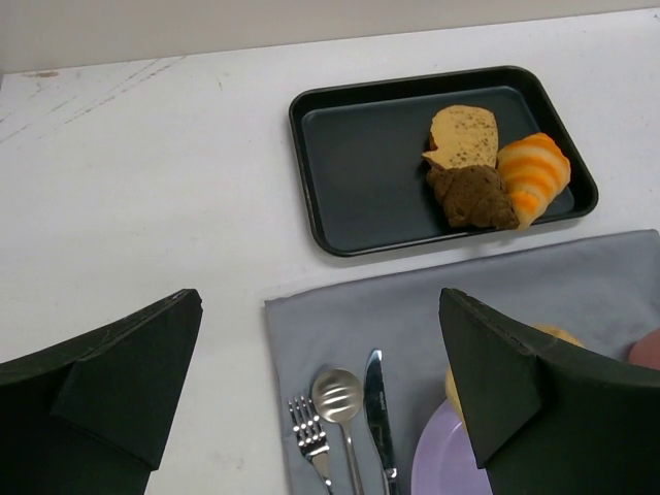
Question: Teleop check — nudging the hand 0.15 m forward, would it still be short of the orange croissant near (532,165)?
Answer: yes

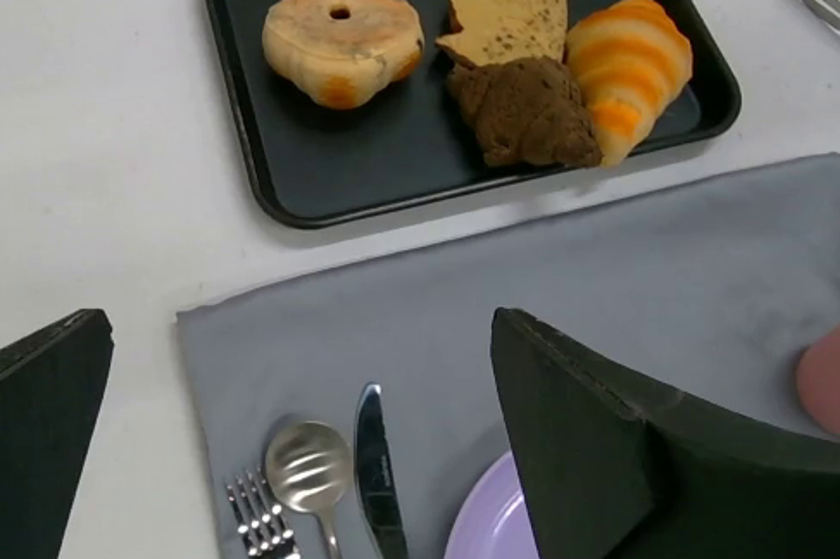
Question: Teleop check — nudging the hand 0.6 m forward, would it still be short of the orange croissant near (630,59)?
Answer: no

